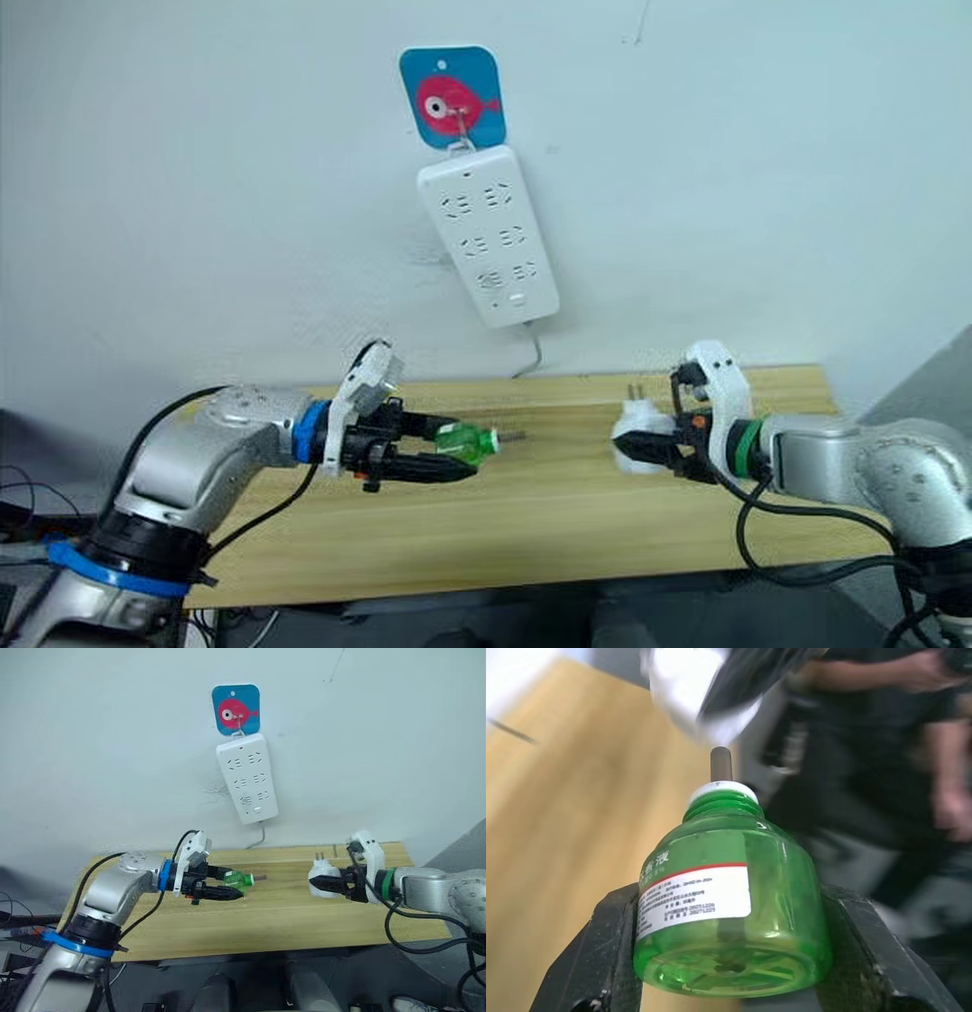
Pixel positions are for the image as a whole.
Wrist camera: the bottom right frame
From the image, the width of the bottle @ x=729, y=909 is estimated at 3.8 cm.
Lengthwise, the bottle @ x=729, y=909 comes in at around 5.7 cm.
